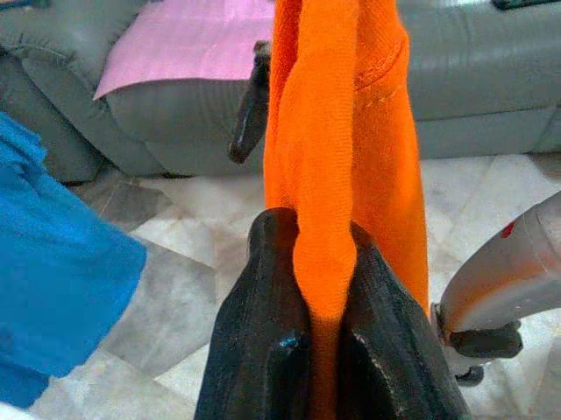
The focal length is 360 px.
Prompt: Depth of the surface at (224, 231) from the viewer (inches)? Digits only.
Response: 40.0

Prompt: Who's farther from the camera here, the pink cushion near (184, 45) or the surface at (337, 55)?
Response: pink cushion near (184, 45)

Prompt: Between the surface at (123, 244) and the surface at (390, 101), what's closest to the camera?
Response: surface at (390, 101)

Prompt: For this image, is the camera closer to the surface at (145, 299) or not, when compared with the surface at (138, 193)? (yes/no)
Response: Yes

